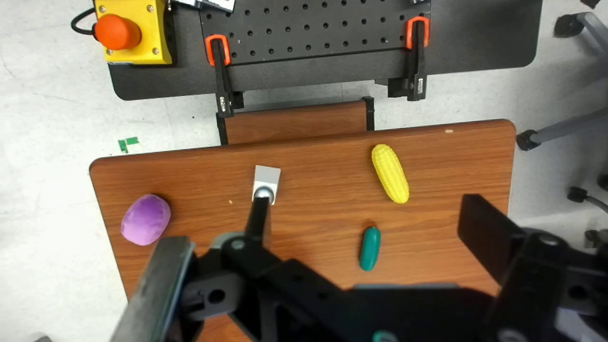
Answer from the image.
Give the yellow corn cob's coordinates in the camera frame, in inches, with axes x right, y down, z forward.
(4.1, -0.6, 17.7)
